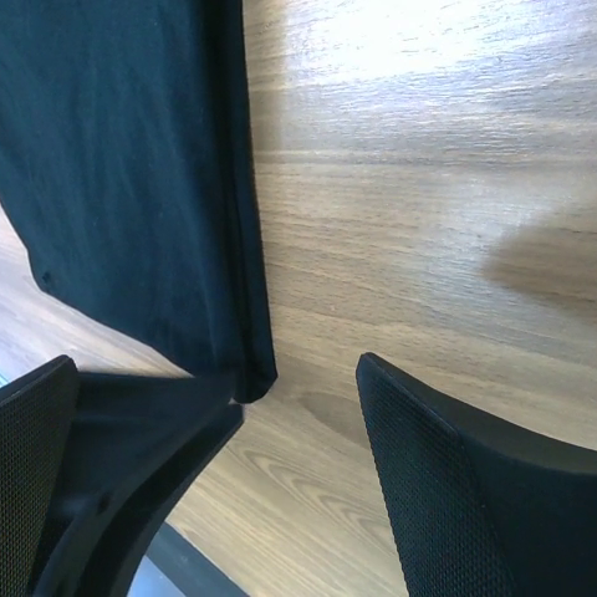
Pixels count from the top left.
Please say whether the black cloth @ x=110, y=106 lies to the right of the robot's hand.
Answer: nope
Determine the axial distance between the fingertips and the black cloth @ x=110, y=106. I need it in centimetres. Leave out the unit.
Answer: 14.2
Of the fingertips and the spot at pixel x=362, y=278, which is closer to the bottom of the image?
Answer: the fingertips
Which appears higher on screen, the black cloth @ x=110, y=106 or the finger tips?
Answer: the black cloth @ x=110, y=106
